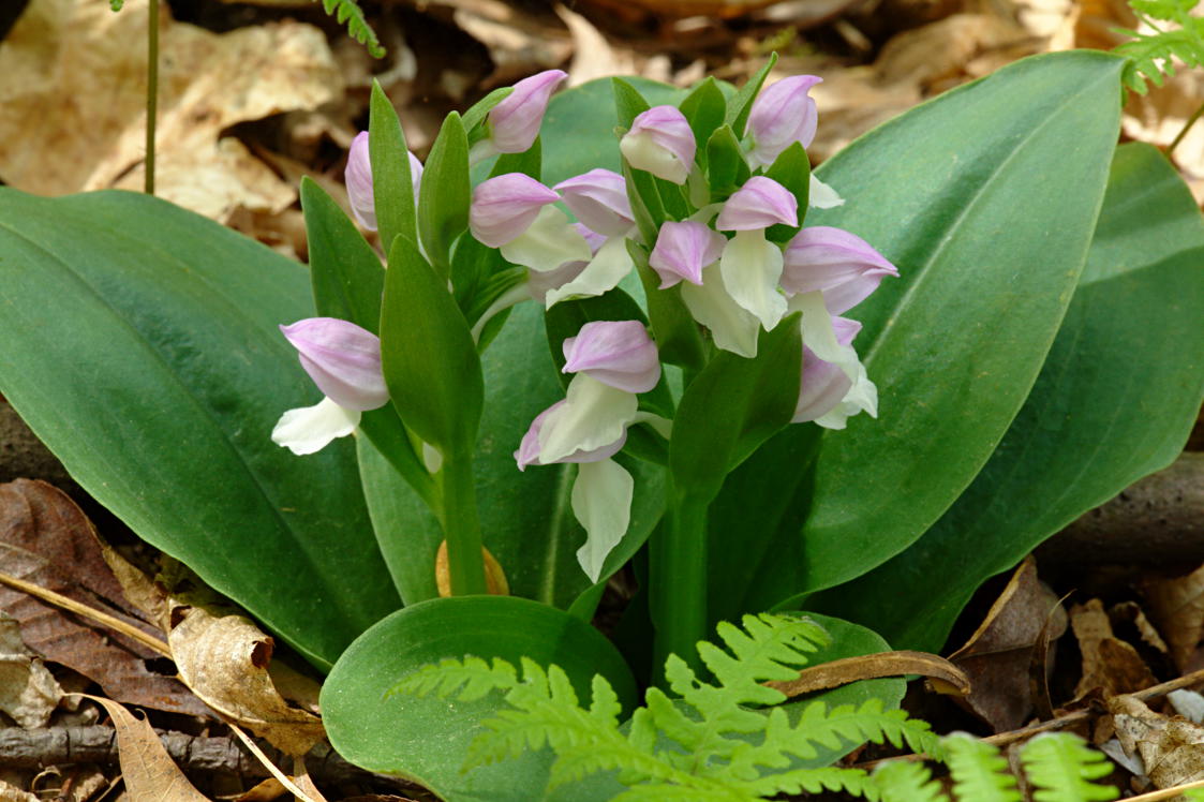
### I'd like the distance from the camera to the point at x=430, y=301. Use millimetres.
About 261mm.

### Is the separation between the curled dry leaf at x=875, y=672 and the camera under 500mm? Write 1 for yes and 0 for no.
1

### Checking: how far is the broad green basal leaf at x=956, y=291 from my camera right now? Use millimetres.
About 312mm.

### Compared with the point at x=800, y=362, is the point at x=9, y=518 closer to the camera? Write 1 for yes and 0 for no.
0

